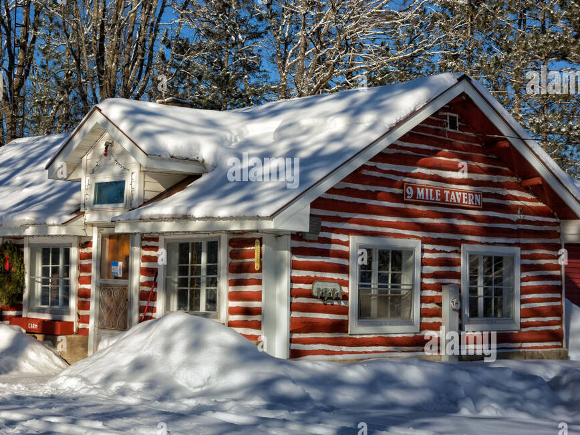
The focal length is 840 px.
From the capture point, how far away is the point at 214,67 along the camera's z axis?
34.4 metres

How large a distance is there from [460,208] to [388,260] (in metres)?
2.12

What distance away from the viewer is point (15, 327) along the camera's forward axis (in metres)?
16.1

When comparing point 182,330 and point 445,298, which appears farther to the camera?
point 445,298

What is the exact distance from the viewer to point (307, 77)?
30773 mm

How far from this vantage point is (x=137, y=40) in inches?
1208

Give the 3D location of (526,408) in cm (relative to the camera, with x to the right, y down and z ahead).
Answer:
(311, 251, 1126)

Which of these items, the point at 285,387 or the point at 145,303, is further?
the point at 145,303

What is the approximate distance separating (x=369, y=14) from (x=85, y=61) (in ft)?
34.7

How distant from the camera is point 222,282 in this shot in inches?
533

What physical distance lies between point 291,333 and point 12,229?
728 cm

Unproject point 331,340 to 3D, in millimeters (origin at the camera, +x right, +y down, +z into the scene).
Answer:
(660, 1947, 13434)

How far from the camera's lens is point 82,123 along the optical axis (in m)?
15.7

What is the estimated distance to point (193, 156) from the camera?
14.7 meters

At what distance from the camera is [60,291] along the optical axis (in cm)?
1731

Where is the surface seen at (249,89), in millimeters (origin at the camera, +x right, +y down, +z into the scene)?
(-1596, -5061, 33159)

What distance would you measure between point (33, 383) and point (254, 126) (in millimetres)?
6509

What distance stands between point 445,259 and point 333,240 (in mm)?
2771

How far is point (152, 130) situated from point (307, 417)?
6830mm

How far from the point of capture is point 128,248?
15.9 m

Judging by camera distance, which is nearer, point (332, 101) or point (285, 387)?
point (285, 387)

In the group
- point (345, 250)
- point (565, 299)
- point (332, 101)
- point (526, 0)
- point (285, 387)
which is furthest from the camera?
point (526, 0)

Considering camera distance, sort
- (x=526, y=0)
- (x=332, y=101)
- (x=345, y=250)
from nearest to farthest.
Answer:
(x=345, y=250)
(x=332, y=101)
(x=526, y=0)
